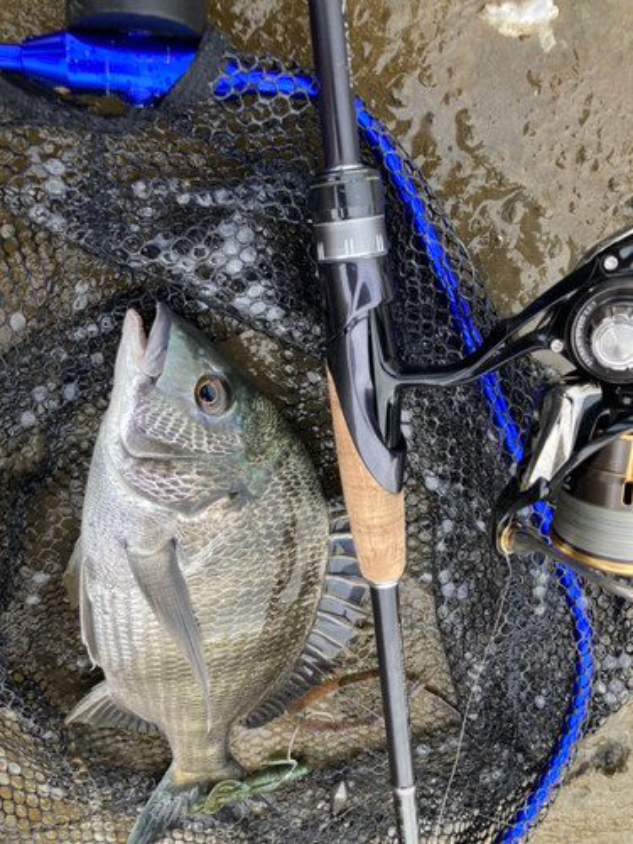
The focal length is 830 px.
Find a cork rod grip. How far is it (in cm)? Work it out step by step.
Pixel: (368, 507)
Edge pixels: (328, 372), (394, 579)
Size in the image = sqrt((394 - 328)^2 + (579 - 372)^2) = 217 px
Actual size ≈ 7.4 cm
Distance = focal length * actual size / size in the image = 830 * 7.4 / 217 = 28.3 cm
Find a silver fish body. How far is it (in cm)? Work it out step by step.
Pixel: (196, 549)
Edge pixels: (146, 838), (191, 326)
Size in the image = sqrt((191 - 146)^2 + (838 - 326)^2) = 514 px
Actual size ≈ 19.4 cm
Distance = focal length * actual size / size in the image = 830 * 19.4 / 514 = 31.3 cm
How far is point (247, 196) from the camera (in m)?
0.291
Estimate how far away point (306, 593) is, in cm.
33.8
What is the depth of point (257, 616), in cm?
32.5
